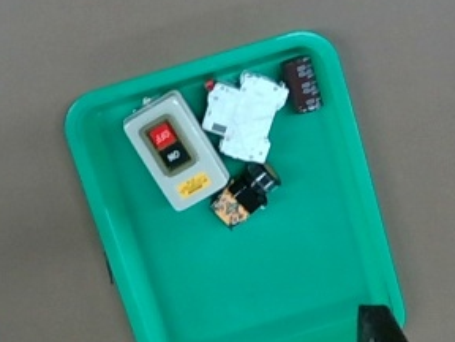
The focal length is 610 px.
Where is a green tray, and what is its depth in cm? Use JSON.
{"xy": [250, 306], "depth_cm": 62.9}
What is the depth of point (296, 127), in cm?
60.0
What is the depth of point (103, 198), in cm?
58.1
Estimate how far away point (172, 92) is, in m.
0.563
